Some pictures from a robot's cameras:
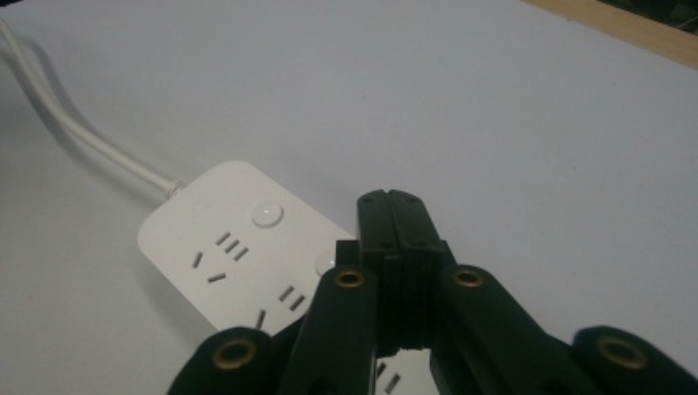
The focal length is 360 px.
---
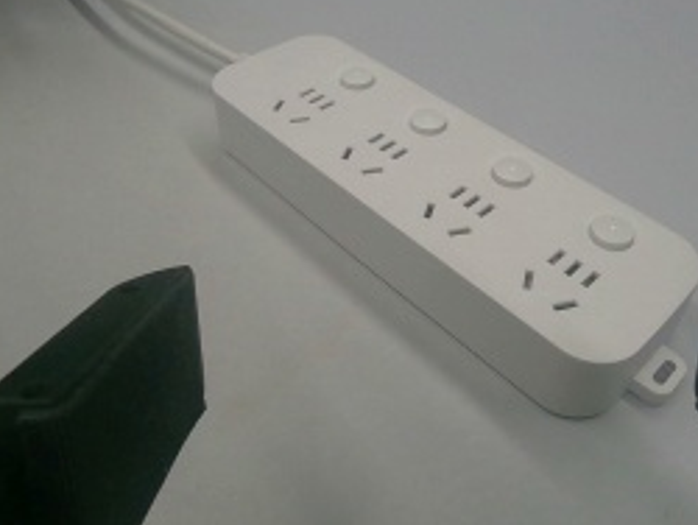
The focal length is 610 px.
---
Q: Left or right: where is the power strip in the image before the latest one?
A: left
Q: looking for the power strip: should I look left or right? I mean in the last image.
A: right
